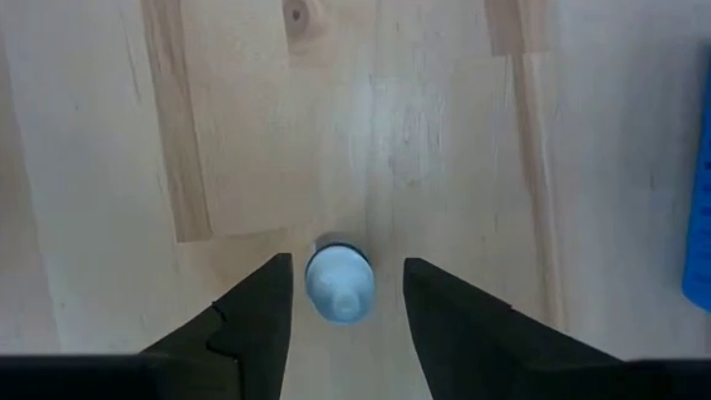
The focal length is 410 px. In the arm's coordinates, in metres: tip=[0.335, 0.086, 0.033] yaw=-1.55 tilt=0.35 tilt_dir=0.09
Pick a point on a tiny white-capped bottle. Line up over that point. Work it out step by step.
Tiny white-capped bottle: pixel (339, 283)
Spot straight below the gripper: (350, 272)
Error right in the picture ≈ -0.003 m
Error up in the picture ≈ -0.003 m
Picture right, in the arm's axes = (cos(yaw), sin(yaw)) = (cos(-1.55), sin(-1.55)) = (0.021, -1.000)
Picture up, in the arm's axes = (-sin(yaw), cos(yaw)) = (1.000, 0.021)
Move = error right * picture right + error up * picture up = -0.003 * (0.021, -1.000) + (-0.003) * (1.000, 0.021) = (-0.003, 0.003) m
Target = tip + move = (0.335, 0.086) + (-0.003, 0.003) = (0.332, 0.089) m
Length of the move = sqrt((-0.003)^2 + 0.003^2) = 0.004 m
Lined up already (within 0.02 m)? 0.004 < 0.02, so yes
